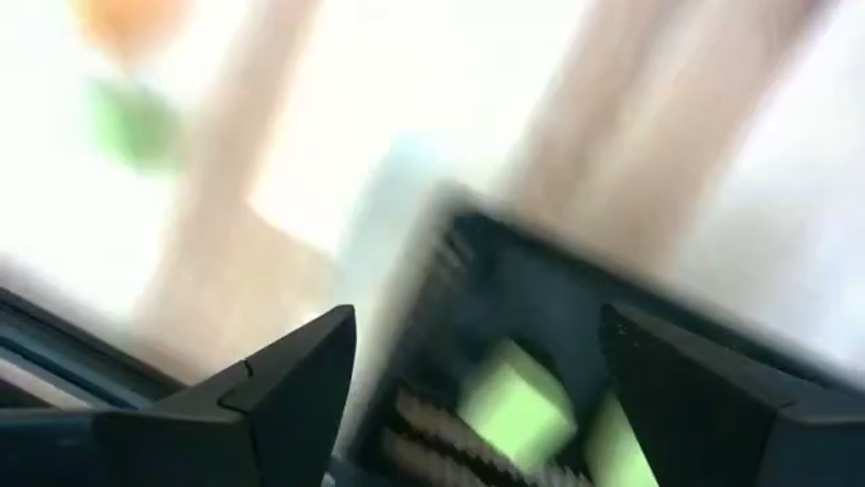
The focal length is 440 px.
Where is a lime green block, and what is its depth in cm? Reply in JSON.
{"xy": [515, 407], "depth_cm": 18.0}
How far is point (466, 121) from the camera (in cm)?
19.2
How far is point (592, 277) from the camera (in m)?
0.196
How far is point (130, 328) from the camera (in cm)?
23.7
